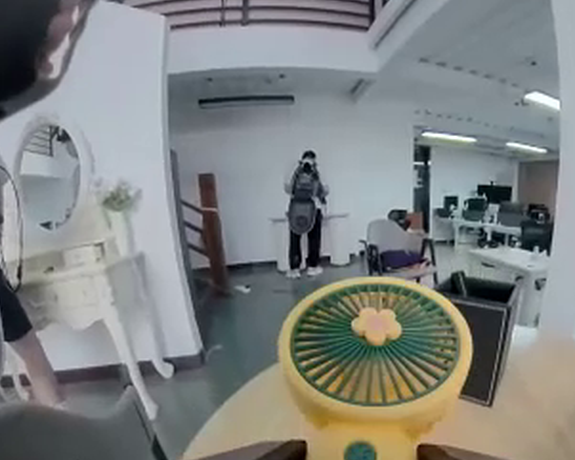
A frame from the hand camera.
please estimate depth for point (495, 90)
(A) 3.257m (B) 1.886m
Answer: A
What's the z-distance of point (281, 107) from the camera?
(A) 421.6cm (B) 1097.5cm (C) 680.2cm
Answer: A
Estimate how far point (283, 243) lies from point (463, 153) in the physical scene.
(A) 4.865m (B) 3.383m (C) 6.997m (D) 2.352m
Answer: B
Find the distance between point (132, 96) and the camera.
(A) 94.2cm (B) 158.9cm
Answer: B
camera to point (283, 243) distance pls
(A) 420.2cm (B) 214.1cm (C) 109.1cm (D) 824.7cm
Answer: A
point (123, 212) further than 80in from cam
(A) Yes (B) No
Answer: B
